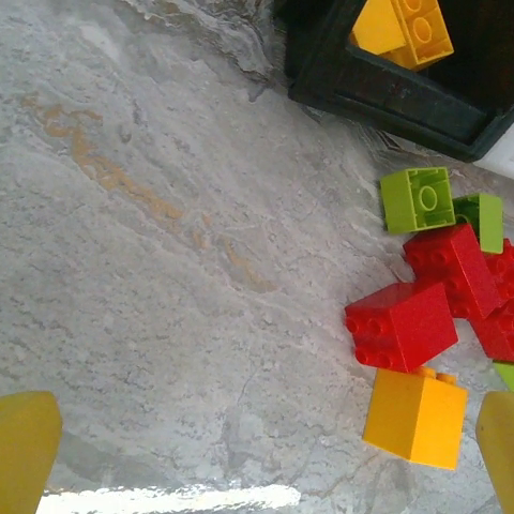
Would the horizontal pixel coordinate of the centre be smaller than that of the yellow lego at pixel (414, 420)? Format: JSON
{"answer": "yes"}

Suppose a toy car drives from the red lego at pixel (401, 326) straight to the photo's right side. Does it have to cross the middle of the photo? Format: JSON
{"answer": "no"}

Would taping a card over the right half of the image leave the red lego at pixel (401, 326) mostly uncovered? Format: JSON
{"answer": "no"}

If the image centre were the origin and the x-axis pointed right, would the yellow lego at pixel (414, 420)'s x value be negative or positive? Format: JSON
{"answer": "positive"}

